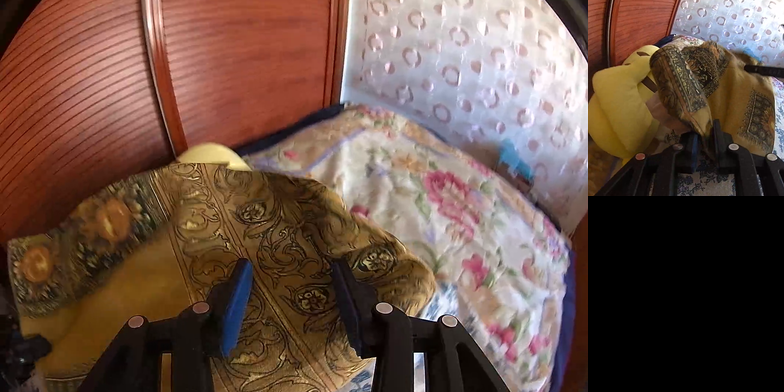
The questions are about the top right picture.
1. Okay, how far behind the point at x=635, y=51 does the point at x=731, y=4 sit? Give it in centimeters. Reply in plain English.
The additional distance from the camera to the point at x=731, y=4, beyond the point at x=635, y=51, is 93.6 cm.
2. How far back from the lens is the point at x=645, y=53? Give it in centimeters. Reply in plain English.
From where the picture was taken, the point at x=645, y=53 is about 34.5 cm away.
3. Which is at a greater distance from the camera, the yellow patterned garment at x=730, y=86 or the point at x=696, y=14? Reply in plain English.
Of the pair the yellow patterned garment at x=730, y=86 and the point at x=696, y=14, the one farther out is the point at x=696, y=14.
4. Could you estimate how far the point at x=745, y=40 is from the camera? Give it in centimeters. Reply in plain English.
The camera's distance to the point at x=745, y=40 comes out to 157.4 cm.
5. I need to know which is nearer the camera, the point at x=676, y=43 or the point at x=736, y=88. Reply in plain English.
The nearer to the camera, of the point at x=676, y=43 and the point at x=736, y=88, is the point at x=736, y=88.
